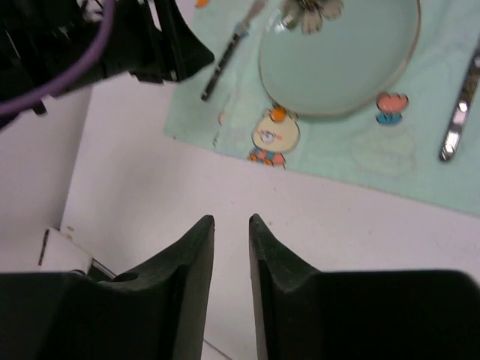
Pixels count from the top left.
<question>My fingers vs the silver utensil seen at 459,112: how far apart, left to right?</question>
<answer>It's 23.2cm to the right.</answer>
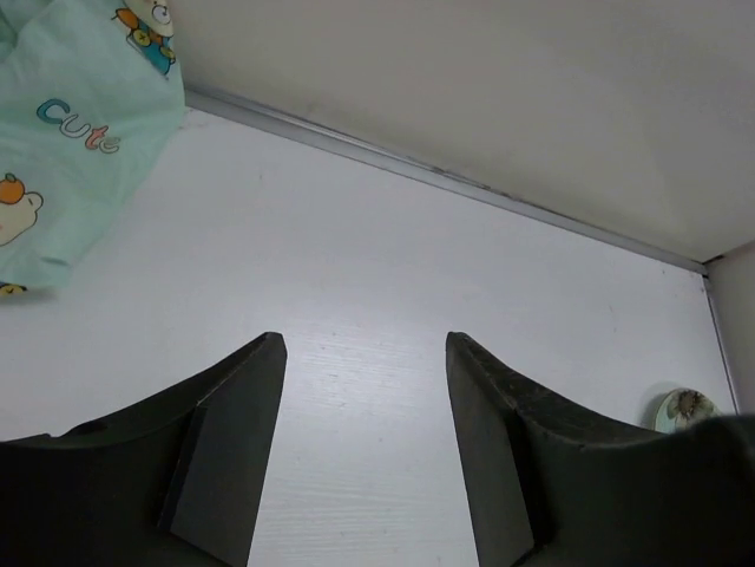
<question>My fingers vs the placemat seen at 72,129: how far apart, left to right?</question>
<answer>It's 27.8cm to the left.</answer>
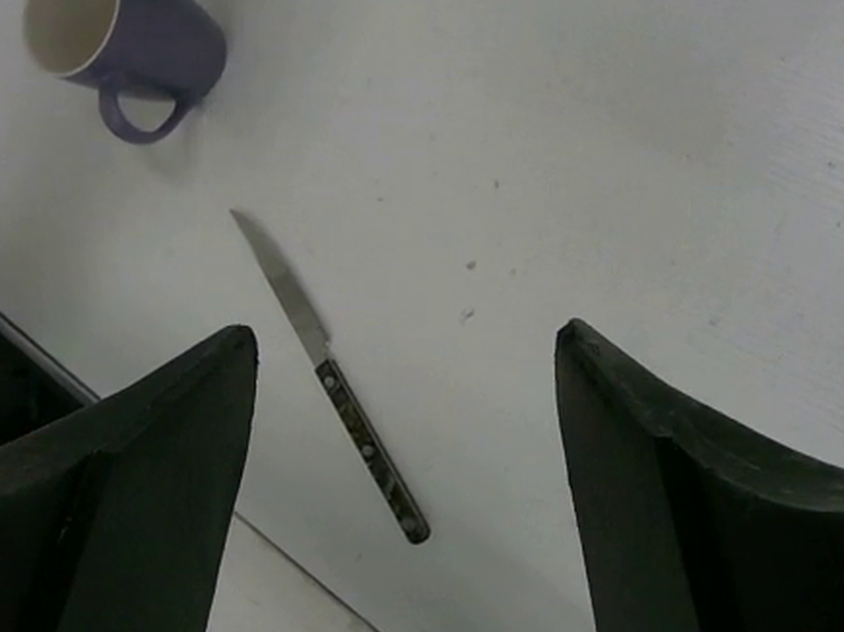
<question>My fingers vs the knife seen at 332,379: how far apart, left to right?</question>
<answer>It's 5.1cm to the left.</answer>
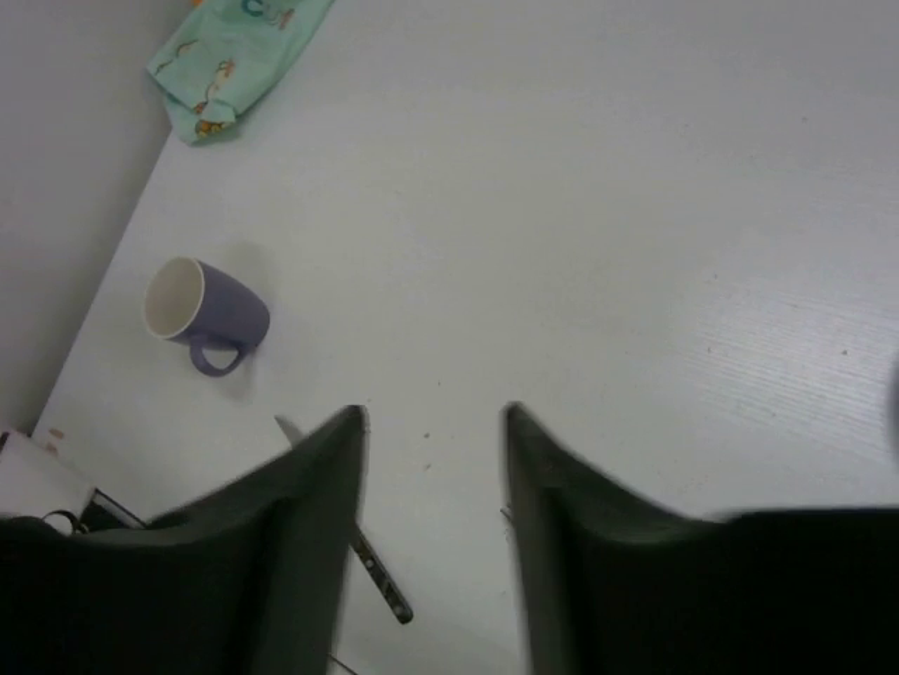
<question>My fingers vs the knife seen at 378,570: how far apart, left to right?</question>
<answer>It's 5.8cm to the left.</answer>
